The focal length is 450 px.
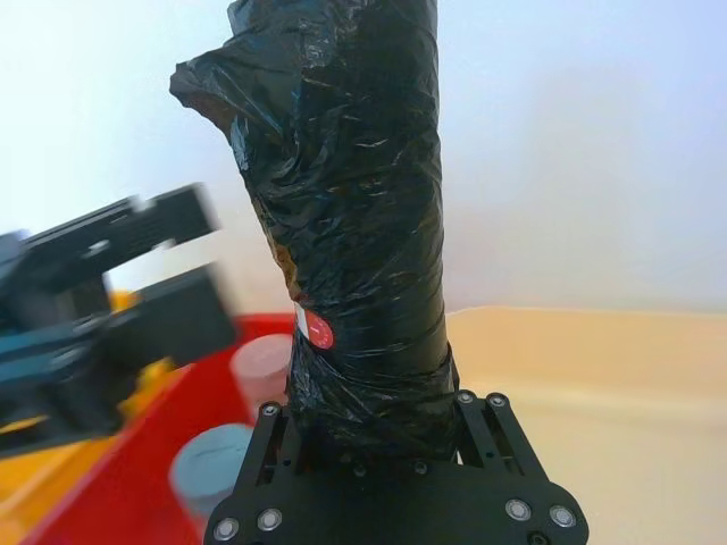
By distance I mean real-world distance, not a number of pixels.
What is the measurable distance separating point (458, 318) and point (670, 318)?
0.490 ft

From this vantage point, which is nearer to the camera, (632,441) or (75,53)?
(632,441)

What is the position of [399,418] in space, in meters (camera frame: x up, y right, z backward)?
(-0.038, 0.009, -0.117)

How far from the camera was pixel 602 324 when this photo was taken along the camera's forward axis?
33.2cm

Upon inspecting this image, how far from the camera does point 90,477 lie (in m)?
0.273

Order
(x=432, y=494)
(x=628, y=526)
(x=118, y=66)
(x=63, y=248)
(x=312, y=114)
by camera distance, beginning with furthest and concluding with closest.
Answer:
(x=118, y=66), (x=628, y=526), (x=63, y=248), (x=432, y=494), (x=312, y=114)

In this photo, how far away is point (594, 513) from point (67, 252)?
1.056 feet

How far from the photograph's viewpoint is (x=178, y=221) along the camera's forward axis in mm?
149

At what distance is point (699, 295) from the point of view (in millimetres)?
343

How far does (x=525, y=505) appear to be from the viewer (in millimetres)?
100

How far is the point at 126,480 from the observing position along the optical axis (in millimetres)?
296

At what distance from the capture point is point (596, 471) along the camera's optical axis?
0.305 meters

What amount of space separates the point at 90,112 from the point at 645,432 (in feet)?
1.918

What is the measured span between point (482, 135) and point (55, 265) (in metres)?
0.281

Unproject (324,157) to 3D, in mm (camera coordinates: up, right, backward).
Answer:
(21, -8, -83)

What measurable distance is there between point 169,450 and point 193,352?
11.02 inches

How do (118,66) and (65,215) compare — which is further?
(65,215)

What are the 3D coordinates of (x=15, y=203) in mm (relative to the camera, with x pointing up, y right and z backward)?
(91, -461, -582)

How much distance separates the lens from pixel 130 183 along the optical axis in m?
0.496

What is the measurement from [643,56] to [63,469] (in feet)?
1.468

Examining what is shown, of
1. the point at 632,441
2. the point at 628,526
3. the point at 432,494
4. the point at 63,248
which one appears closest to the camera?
the point at 432,494

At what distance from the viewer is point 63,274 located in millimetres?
141

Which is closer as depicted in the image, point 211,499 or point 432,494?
point 432,494
